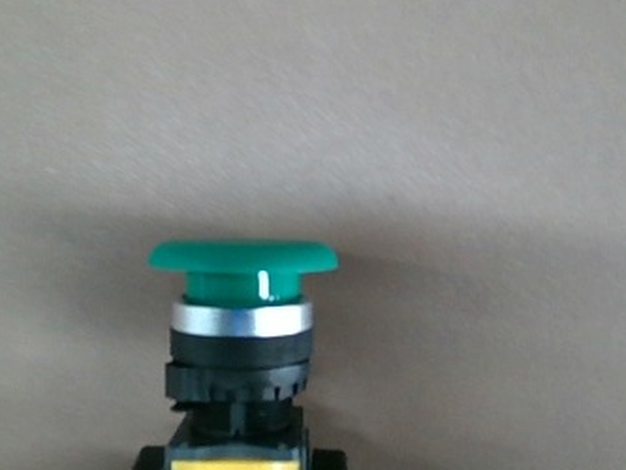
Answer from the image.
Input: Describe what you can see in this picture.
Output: A green mushroom-shaped push button with a silver ring and a black body stands against a plain greyish-beige surface, with a bit of yellow at the bottom edge.
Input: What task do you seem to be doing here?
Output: I may be about to press the green button, though no contact is visible yet.
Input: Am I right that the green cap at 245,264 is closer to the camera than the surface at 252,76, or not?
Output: Yes
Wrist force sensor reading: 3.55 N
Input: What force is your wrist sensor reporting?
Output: My wrist force sensor is reporting 3.55 N.
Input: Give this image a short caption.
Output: Green mushroom push button
